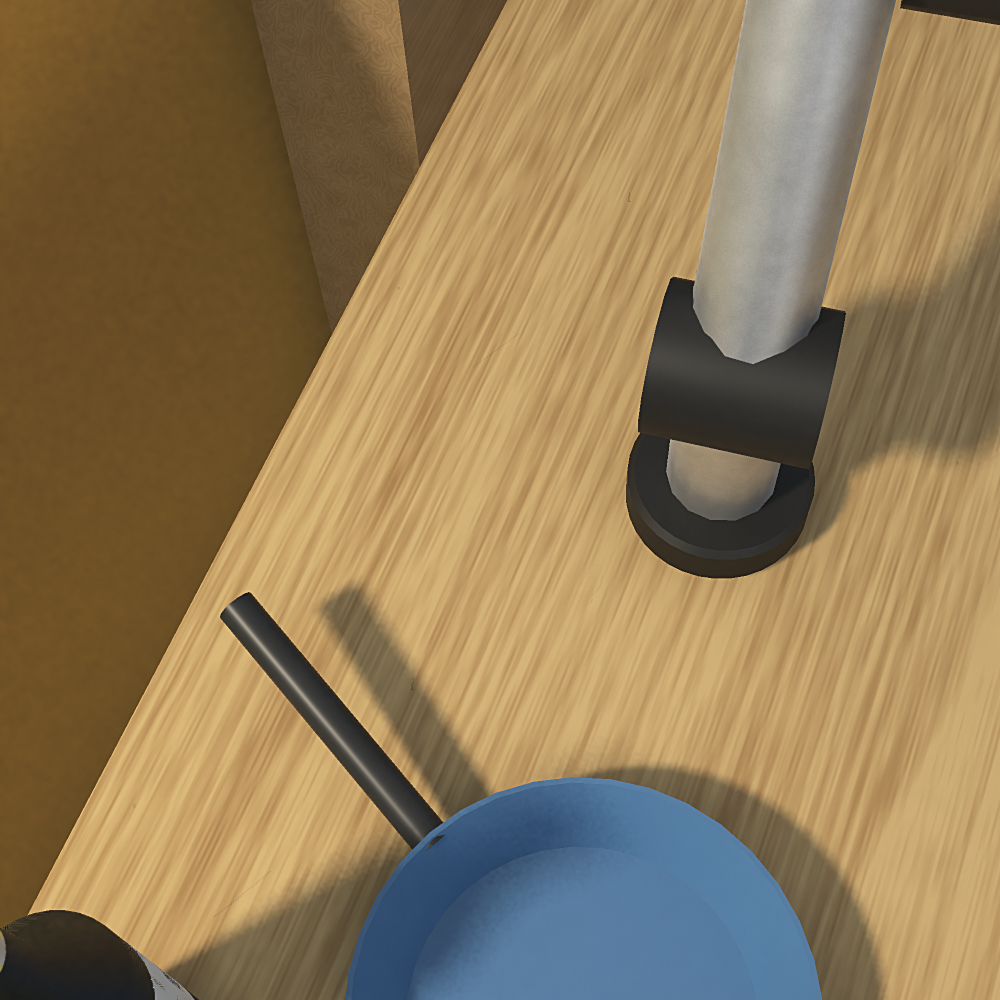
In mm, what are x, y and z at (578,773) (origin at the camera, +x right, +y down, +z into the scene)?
(45, 155, 876)

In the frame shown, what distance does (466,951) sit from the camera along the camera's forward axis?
2.716 ft

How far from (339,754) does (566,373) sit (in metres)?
0.304

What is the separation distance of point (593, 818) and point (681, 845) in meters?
0.049

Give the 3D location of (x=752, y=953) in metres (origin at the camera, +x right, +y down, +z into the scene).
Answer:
(0.133, 0.240, 0.815)

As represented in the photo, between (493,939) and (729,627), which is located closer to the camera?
(493,939)

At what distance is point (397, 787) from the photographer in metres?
0.823

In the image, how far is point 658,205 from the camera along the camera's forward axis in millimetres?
1055

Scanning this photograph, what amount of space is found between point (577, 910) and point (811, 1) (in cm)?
47.8

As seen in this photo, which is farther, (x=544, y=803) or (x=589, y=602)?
(x=589, y=602)

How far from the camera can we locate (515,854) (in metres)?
0.848

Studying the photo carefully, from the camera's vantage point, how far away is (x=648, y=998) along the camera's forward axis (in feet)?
2.669

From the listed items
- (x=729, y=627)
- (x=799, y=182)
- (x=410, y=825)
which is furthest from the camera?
(x=729, y=627)

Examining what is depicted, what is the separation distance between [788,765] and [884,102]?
494 millimetres

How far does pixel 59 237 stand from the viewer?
3.454 ft

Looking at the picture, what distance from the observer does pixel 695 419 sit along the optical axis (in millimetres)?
796

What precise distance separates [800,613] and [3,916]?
78.1 centimetres

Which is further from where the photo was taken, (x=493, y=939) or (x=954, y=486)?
(x=954, y=486)

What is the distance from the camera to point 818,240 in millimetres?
742

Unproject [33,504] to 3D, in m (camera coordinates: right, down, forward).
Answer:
(-0.344, 0.003, 1.138)

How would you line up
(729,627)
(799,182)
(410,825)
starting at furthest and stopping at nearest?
(729,627) > (410,825) > (799,182)

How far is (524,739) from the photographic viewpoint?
2.907 feet

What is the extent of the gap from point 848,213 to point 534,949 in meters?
0.534
